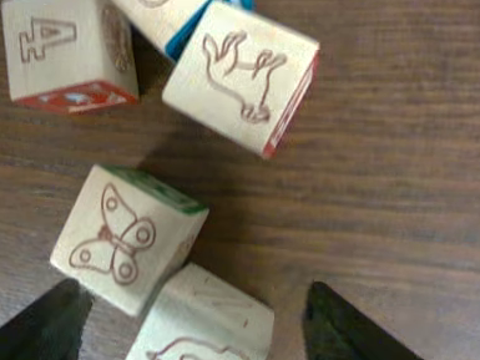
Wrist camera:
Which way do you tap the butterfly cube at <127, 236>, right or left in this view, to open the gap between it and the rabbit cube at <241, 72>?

left

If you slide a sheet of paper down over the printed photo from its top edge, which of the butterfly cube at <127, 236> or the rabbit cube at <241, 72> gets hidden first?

the rabbit cube

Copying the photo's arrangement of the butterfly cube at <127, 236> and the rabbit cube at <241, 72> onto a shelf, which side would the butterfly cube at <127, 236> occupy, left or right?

left

